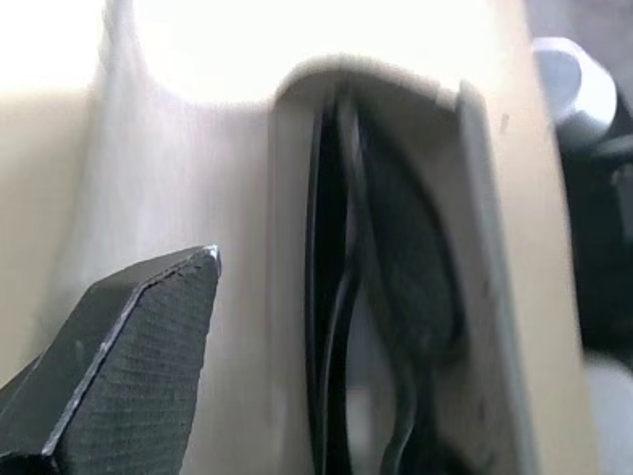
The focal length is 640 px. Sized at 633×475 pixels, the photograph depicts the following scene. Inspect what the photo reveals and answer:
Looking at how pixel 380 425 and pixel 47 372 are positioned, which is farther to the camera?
pixel 380 425

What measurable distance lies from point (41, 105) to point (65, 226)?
0.03 meters

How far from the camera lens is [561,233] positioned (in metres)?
0.20

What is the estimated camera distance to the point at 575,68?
42.0cm

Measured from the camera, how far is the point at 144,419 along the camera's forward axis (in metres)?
0.08

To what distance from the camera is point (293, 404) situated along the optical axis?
139 millimetres

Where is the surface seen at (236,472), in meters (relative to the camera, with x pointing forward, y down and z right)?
(0.130, 0.046, -0.015)

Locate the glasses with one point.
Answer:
[404,348]

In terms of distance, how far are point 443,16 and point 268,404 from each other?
0.15 m

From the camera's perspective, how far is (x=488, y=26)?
0.23 m

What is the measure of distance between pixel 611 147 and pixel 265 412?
0.32 m

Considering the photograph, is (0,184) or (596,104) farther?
(596,104)

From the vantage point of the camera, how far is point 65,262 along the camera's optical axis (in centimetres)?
13.2

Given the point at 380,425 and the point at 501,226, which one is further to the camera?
the point at 501,226

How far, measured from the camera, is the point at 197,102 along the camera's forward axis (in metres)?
0.16

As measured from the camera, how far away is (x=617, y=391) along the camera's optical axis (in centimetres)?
31.5

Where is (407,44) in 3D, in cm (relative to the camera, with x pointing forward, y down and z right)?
(20.5, -6.4, 3.0)

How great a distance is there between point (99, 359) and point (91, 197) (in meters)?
0.08
